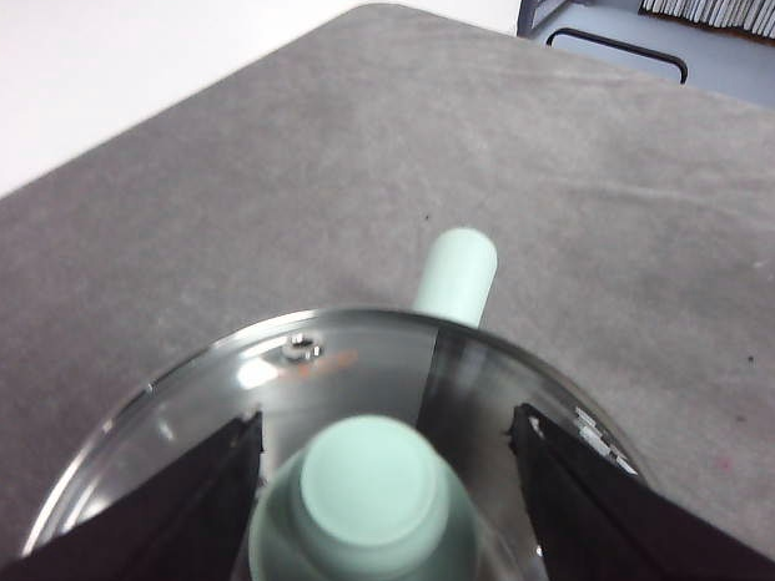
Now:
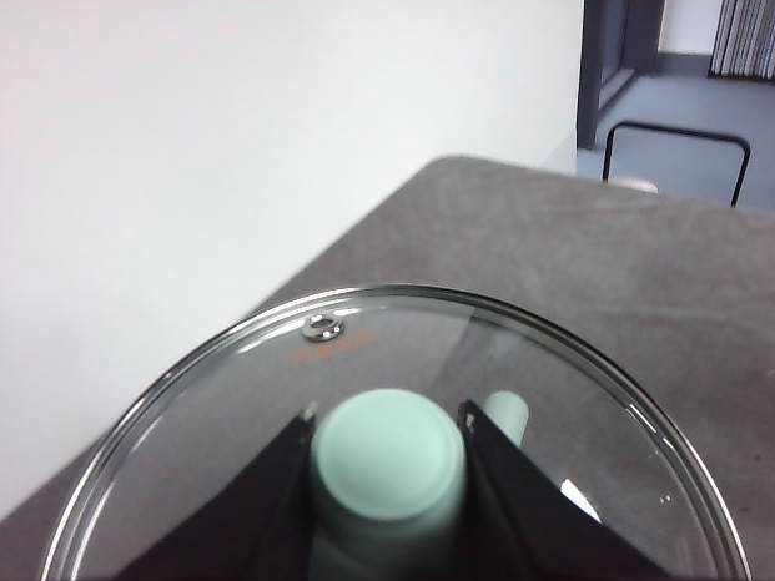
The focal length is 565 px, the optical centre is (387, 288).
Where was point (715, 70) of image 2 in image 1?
[647, 7]
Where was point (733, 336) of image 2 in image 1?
[713, 222]
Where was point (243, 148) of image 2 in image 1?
out of view
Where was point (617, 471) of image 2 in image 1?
moved
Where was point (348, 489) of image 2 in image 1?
moved
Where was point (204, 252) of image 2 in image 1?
[17, 35]
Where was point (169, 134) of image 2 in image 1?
out of view
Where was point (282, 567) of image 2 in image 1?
on the gripper
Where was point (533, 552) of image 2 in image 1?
on the gripper
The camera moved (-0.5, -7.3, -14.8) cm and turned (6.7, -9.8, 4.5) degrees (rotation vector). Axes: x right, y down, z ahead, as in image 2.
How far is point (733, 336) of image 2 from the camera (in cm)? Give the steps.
Same point in image 1: (713, 222)
Lens distortion: small
Corrected for the turn = (713, 222) rotated by (-6.7, 9.8, -4.5) degrees = (848, 252)
Disparity in x = 848 - 733 = 115 px
Pixels from centre = 848 - 387 = 461 px
Depth = (focal length * move right - pixels from centre * move ahead) / disparity = (565 * (-0.5) - 461 * (-14.8)) / 115 = (-282.5 - (-6822.8)) / 115 = 6540.3 / 115 = 56.9 cm
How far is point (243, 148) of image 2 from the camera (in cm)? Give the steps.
Same point in image 1: out of view, so can't triangulate
Depth by eye ≈ 61.3 cm
